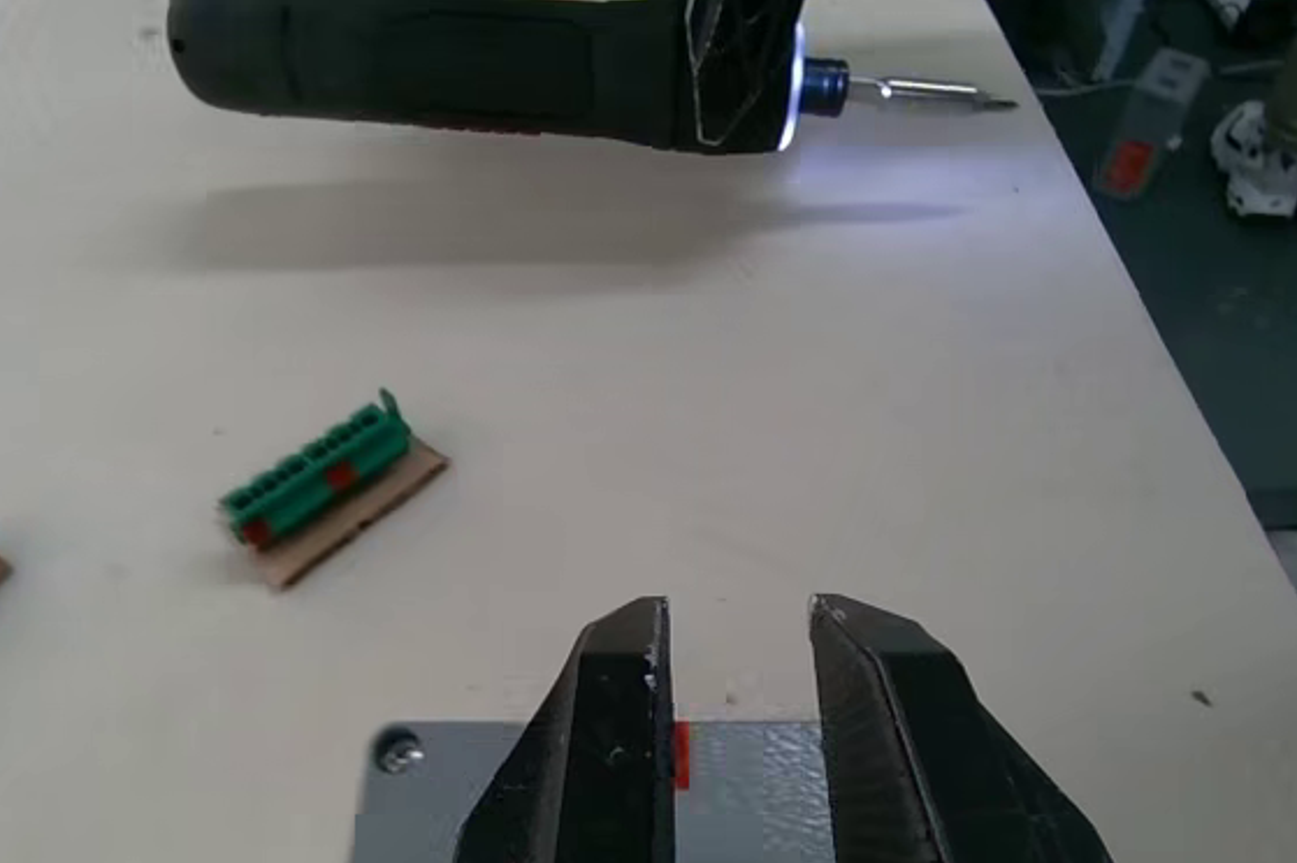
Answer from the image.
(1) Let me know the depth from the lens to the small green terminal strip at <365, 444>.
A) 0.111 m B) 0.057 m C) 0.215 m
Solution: C
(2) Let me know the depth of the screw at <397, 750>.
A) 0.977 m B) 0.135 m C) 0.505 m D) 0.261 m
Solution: B
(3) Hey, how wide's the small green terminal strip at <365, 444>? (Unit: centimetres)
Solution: 1.4 cm
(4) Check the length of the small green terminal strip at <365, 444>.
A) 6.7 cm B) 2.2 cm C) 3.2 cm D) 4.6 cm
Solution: D
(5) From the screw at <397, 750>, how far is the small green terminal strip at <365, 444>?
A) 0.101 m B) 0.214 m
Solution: A
